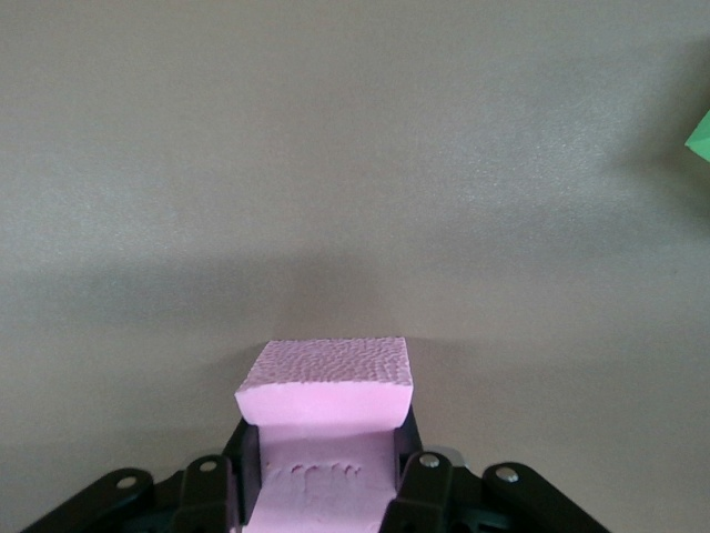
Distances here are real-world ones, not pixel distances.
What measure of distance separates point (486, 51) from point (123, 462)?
24.8cm

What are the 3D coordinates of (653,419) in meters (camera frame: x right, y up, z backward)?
(0.134, -0.068, -0.192)

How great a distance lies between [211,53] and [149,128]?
42mm

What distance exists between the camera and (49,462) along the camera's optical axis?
204 mm

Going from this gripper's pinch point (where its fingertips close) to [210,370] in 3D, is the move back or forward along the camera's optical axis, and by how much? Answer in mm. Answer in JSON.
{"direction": "forward", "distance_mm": 32}

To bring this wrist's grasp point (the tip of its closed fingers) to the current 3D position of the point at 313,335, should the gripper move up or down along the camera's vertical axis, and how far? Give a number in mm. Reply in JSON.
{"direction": "up", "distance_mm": 29}

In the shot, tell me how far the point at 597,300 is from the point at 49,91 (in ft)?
0.847

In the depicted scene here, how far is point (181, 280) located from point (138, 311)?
0.025 metres

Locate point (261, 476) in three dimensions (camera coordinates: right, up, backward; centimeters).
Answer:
(-3.2, -6.8, -14.0)

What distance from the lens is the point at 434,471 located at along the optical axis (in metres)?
0.111

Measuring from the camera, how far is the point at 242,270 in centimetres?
19.1

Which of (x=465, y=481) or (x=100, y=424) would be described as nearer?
(x=465, y=481)

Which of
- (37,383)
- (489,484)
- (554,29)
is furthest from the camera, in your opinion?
(37,383)

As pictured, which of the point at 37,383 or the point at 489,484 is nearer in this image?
the point at 489,484

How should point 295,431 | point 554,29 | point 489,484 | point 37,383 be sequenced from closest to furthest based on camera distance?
point 489,484
point 295,431
point 554,29
point 37,383

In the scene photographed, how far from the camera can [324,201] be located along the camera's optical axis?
18.7 cm

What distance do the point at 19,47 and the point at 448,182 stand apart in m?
0.196

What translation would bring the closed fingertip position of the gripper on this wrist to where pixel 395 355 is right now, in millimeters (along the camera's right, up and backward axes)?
(26, 26, -4)

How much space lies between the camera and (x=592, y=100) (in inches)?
7.07

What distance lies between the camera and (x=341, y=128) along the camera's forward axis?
184 mm

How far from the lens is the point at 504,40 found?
0.586ft

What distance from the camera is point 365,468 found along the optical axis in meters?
0.137

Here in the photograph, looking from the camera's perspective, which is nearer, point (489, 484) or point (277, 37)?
point (489, 484)

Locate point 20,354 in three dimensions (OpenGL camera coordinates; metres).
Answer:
(-0.158, -0.041, -0.199)

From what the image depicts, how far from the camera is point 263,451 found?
0.138 metres

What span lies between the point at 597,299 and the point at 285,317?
138 millimetres

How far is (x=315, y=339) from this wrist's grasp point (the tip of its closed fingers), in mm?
41
